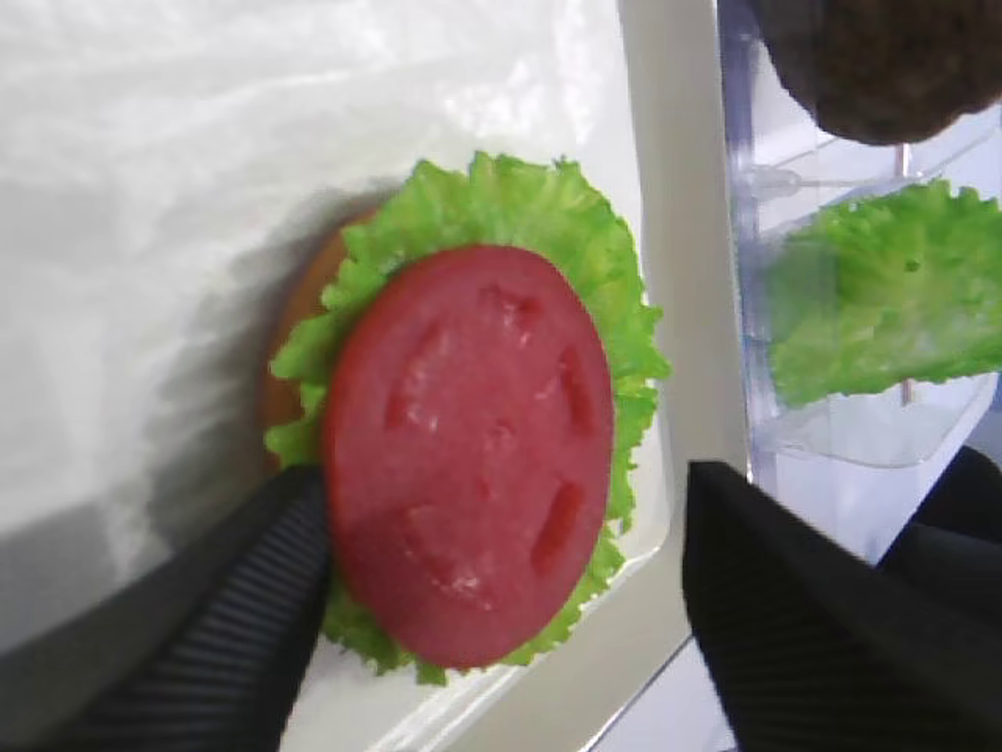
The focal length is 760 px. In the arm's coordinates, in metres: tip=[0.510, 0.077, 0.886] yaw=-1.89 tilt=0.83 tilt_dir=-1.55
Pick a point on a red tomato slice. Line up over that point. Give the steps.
Red tomato slice: pixel (467, 445)
Going straight down, the gripper lands at: (400, 481)
Gap right in the picture ≈ 0.017 m
Gap up in the picture ≈ 0.003 m
Picture right, in the arm's axes = (cos(yaw), sin(yaw)) = (cos(-1.89), sin(-1.89)) = (-0.314, -0.949)
Picture up, in the arm's axes = (-sin(yaw), cos(yaw)) = (0.949, -0.314)
Move = gap right * picture right + gap up * picture up = 0.017 * (-0.314, -0.949) + 0.003 * (0.949, -0.314) = (-0.002, -0.017) m
New position = tip + move = (0.510, 0.077) + (-0.002, -0.017) = (0.508, 0.060) m
Distance to move = sqrt((-0.002)^2 + (-0.017)^2) = 0.017 m
Lined up before the move (within 0.02 m)? 0.017 < 0.02, so yes
